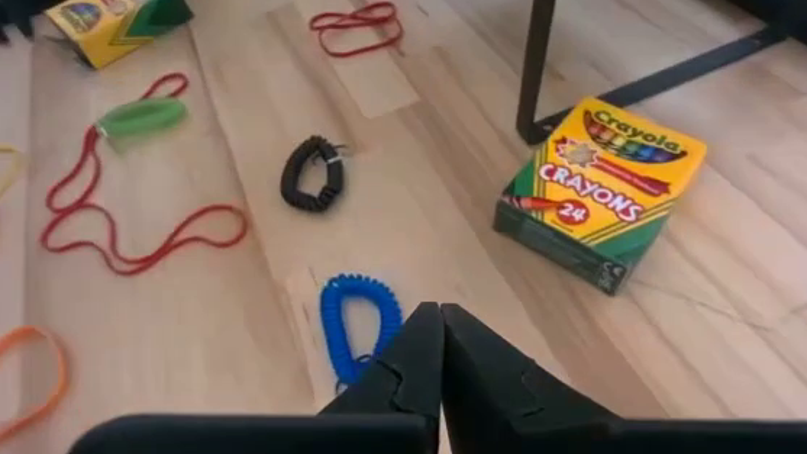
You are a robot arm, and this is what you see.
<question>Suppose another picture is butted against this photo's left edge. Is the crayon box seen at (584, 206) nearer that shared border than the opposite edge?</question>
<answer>no</answer>
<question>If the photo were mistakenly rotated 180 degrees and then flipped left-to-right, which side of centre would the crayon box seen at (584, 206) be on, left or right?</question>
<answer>right</answer>
